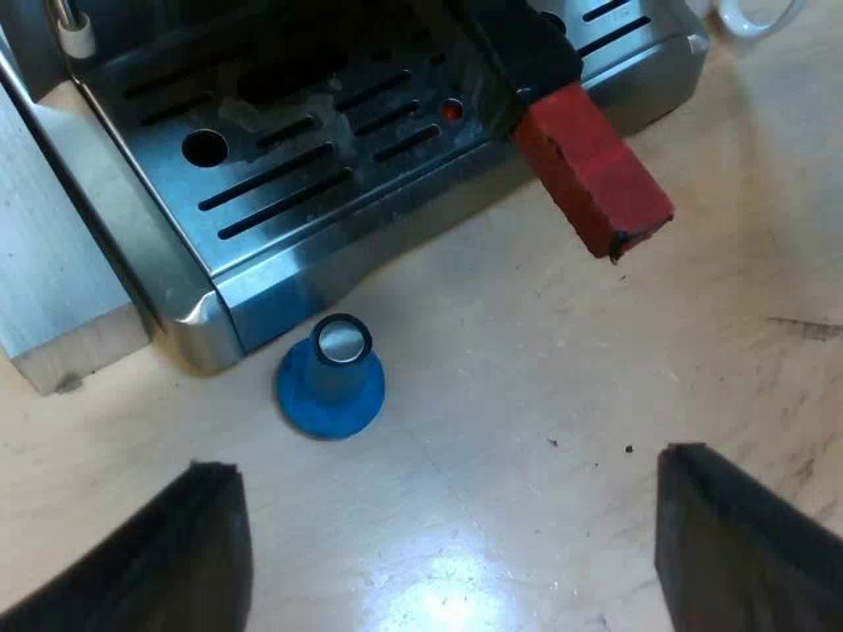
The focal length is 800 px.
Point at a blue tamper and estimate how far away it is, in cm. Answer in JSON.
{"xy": [331, 379], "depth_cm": 32.6}
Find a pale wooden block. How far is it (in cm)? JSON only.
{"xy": [53, 290], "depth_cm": 32.2}
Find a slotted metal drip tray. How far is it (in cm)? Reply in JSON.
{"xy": [265, 186], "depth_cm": 34.9}
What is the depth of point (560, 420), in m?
0.397
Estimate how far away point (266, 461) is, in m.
0.364
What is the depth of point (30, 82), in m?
0.340
